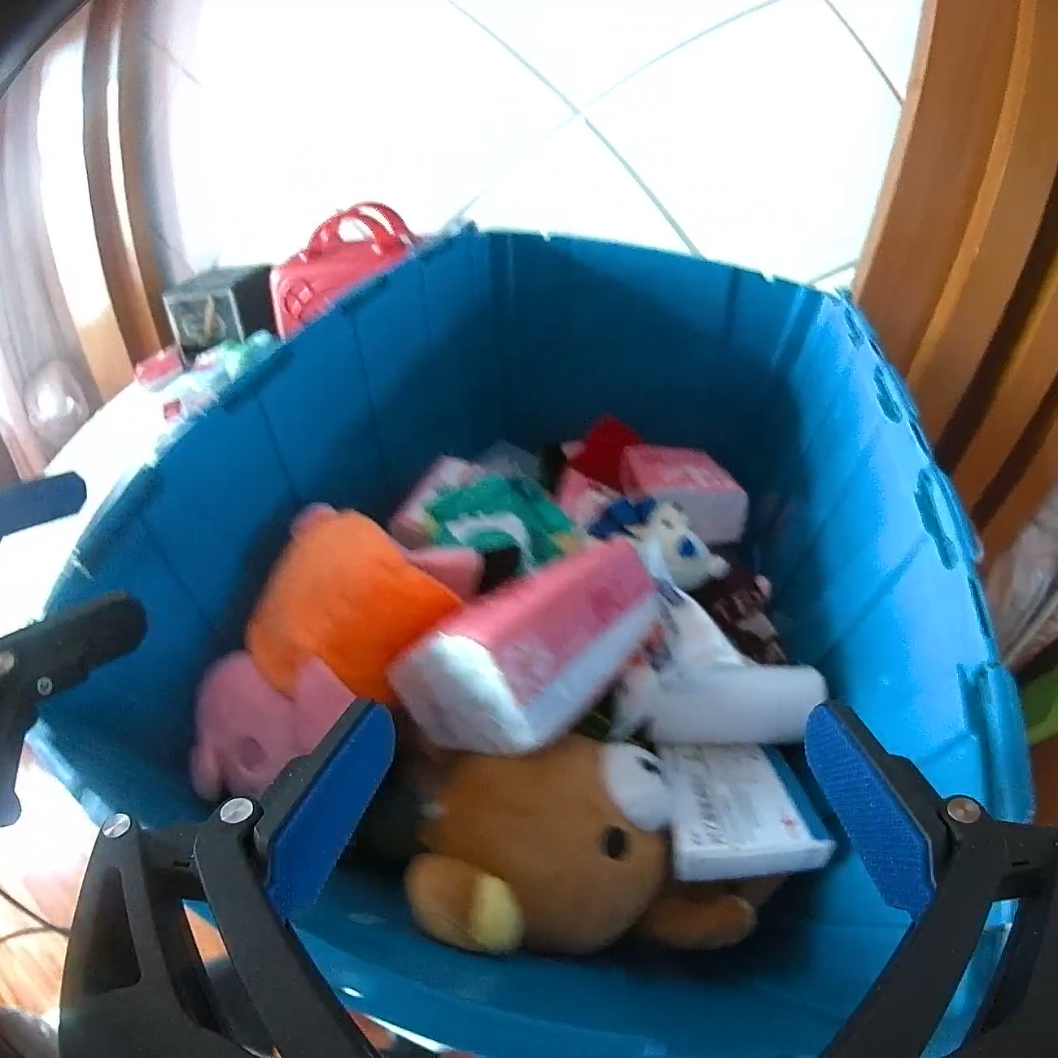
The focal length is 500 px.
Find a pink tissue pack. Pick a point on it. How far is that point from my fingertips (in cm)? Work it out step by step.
Where the fingertips would meet: pixel (605, 693), depth ≈ 12.9 cm
Pink tissue pack: pixel (530, 660), depth ≈ 18.8 cm
Ahead = object depth - fingertip depth = 18.8 - 12.9 = 5.9 cm
Right of the fingertips ≈ -2.8 cm
Down from the fingertips ≈ 0.4 cm
Total distance = √(ahead² + right² + down²) = √(5.9² + (-2.8)² + 0.4²) = 6.5 cm
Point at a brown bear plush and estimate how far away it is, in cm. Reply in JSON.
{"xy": [546, 831], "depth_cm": 17.4}
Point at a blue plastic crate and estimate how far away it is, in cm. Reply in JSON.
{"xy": [872, 521], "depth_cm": 26.7}
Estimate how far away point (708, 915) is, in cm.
17.9
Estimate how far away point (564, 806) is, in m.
0.183
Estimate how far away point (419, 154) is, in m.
0.579
